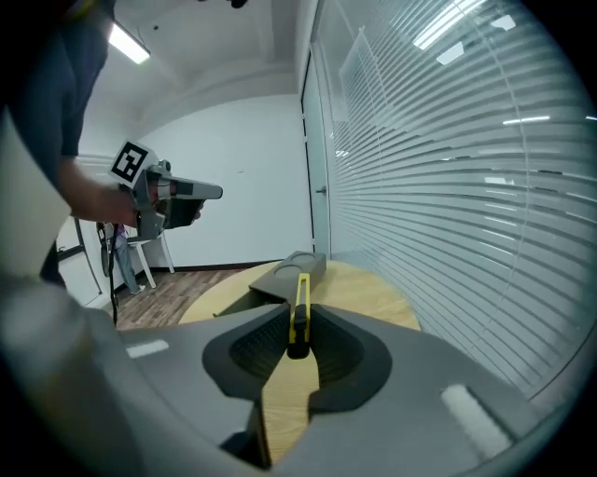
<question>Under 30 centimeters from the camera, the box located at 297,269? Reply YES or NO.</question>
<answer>NO</answer>
